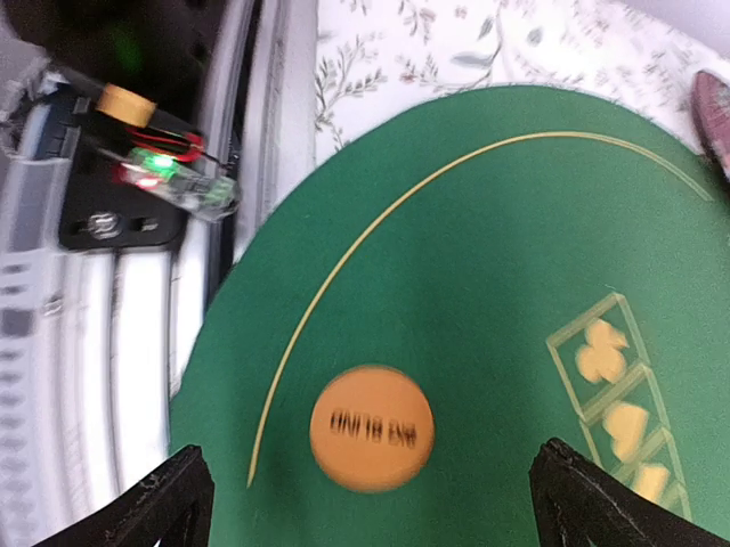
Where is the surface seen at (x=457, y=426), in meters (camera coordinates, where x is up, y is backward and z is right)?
(-0.067, -0.154, 0.039)

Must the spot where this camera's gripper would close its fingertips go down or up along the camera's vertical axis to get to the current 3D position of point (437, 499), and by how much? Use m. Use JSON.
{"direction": "down", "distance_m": 0.046}

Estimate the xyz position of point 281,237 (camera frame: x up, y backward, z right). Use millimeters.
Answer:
(14, -163, -37)

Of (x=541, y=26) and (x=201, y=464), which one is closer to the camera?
(x=201, y=464)

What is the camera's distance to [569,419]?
0.528ft

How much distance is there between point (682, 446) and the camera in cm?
16.5

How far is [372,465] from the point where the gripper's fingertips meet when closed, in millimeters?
56

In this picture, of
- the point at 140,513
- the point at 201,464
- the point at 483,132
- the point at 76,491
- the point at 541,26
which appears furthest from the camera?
the point at 541,26

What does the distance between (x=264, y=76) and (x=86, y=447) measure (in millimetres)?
202

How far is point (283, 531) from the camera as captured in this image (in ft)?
0.442

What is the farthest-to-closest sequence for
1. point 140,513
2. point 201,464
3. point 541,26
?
point 541,26 → point 201,464 → point 140,513

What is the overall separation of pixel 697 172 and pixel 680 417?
18.1 centimetres

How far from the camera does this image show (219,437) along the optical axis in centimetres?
14.1

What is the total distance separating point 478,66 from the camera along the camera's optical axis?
20.3 centimetres

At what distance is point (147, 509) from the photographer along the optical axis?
2.49 inches

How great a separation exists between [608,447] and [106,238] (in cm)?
26.2

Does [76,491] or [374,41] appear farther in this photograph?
[374,41]

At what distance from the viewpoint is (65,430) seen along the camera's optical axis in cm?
13.0

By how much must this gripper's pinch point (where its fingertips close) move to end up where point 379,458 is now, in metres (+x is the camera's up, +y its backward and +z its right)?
(-0.023, -0.050, 0.003)

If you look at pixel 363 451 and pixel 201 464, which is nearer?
pixel 201 464

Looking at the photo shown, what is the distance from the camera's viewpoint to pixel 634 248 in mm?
188

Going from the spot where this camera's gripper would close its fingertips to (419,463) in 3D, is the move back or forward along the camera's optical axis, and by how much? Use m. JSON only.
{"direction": "forward", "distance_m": 0.053}

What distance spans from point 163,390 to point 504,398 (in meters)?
0.148

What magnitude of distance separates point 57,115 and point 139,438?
0.182 meters

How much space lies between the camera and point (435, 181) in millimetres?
178

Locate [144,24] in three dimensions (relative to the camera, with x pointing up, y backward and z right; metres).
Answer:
(0.102, -0.120, -0.092)
